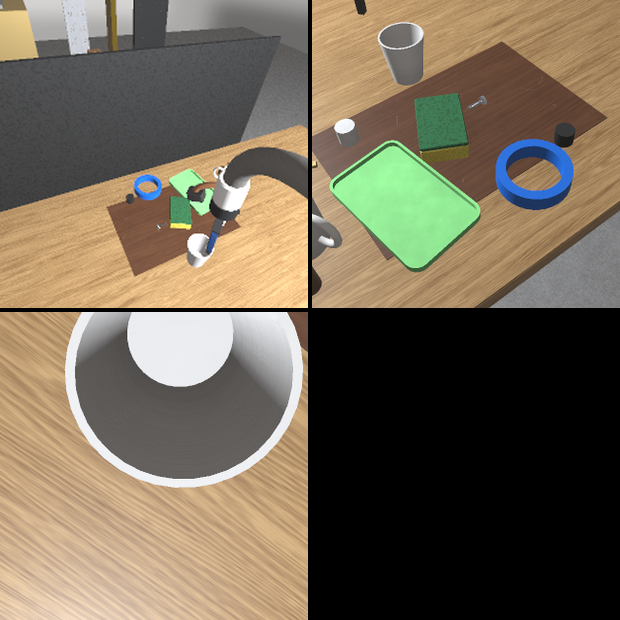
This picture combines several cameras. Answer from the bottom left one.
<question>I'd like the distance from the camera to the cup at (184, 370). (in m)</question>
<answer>Approximately 0.266 m</answer>
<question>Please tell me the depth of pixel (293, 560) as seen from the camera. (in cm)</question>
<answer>Approximately 30.5 cm</answer>
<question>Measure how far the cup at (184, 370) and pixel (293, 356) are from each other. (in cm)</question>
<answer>Approximately 8.6 cm</answer>
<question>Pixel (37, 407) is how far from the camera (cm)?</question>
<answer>Approximately 28.0 cm</answer>
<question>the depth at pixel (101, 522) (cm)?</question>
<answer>Approximately 30.0 cm</answer>
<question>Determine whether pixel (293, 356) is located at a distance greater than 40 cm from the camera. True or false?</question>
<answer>False</answer>
